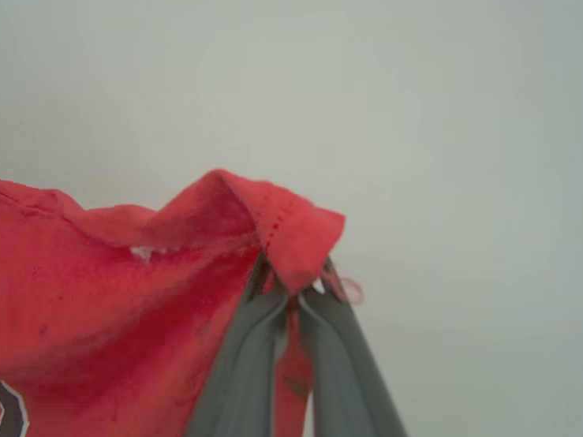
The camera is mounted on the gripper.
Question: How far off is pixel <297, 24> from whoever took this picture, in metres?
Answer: Around 0.362 m.

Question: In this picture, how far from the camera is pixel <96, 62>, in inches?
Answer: 15.5 in, roughly.

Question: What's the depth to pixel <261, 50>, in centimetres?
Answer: I'd estimate 37.2 cm.

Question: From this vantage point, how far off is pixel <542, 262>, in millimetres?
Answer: Depth: 375 mm.

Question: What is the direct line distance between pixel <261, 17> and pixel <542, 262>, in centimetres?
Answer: The distance is about 36.4 cm.

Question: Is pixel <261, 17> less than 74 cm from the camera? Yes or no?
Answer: yes

